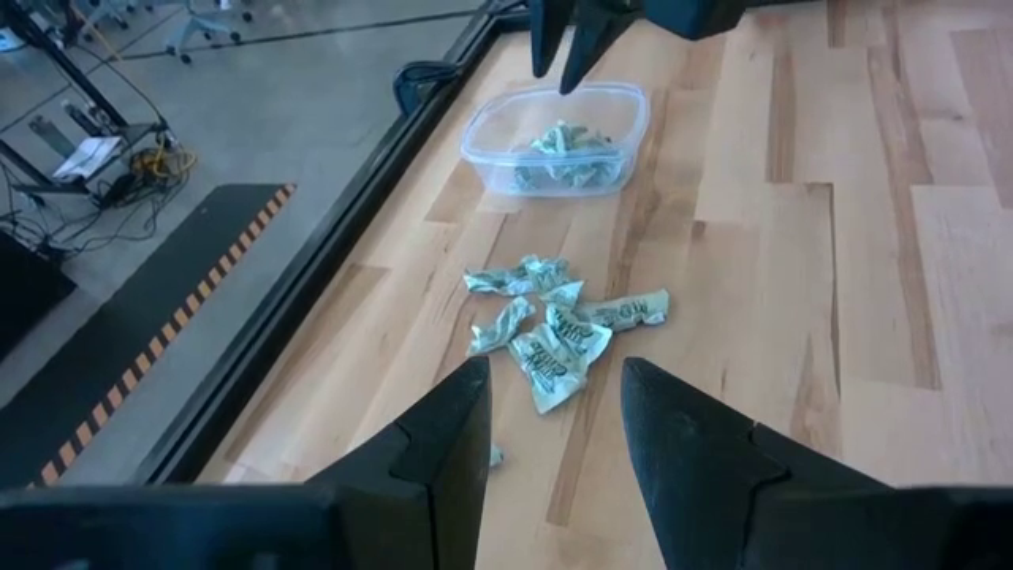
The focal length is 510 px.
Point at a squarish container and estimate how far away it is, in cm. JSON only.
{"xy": [607, 108], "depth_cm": 45.8}
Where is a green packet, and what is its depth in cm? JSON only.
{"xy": [621, 314], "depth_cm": 31.9}
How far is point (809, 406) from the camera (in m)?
0.26
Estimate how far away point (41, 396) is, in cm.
172.6
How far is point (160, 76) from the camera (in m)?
3.47
